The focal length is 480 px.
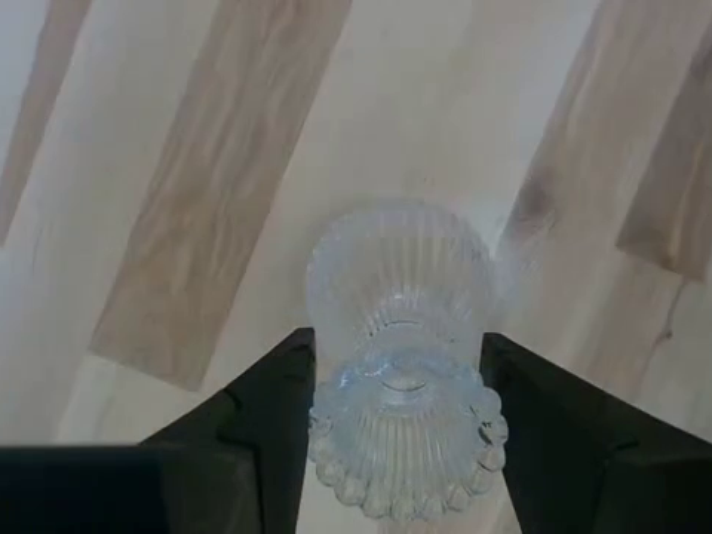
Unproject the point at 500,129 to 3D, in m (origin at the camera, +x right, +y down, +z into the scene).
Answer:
(0.056, -0.053, 0.187)

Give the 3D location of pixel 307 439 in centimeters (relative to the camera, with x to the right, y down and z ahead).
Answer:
(-0.9, 3.3, 9.2)

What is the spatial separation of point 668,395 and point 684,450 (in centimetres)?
16.4

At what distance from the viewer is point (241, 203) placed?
0.185 metres

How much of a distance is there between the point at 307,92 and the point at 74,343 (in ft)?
0.434

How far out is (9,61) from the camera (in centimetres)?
17.9

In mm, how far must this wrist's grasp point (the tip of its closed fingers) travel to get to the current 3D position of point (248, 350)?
95

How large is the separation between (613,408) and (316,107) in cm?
15.0

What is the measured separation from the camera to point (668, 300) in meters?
0.192

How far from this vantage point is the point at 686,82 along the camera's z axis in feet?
0.620

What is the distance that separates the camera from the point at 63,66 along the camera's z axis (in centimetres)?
18.0

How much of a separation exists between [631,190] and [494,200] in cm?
5.5

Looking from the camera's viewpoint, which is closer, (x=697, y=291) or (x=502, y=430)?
(x=502, y=430)

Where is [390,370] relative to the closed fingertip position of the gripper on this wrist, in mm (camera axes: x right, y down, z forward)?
(-4, 0, -20)

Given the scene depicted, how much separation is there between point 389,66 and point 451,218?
63 mm

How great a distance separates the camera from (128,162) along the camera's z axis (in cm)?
18.3

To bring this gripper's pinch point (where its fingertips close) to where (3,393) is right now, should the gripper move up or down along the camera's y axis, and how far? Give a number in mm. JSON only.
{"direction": "down", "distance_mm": 30}

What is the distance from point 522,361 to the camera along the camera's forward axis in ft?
0.287

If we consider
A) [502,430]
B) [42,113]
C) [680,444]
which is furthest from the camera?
[42,113]

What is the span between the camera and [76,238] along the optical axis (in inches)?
7.22

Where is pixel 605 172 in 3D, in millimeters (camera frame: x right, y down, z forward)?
(99, -37, 189)

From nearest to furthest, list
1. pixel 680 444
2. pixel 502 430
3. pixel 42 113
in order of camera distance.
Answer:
pixel 680 444, pixel 502 430, pixel 42 113

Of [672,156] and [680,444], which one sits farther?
[672,156]

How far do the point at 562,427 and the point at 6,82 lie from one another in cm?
21.7

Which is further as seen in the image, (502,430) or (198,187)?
(198,187)

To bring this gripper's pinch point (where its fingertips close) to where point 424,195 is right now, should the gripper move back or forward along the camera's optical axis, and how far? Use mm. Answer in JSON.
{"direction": "forward", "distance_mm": 78}

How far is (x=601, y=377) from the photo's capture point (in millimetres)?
193
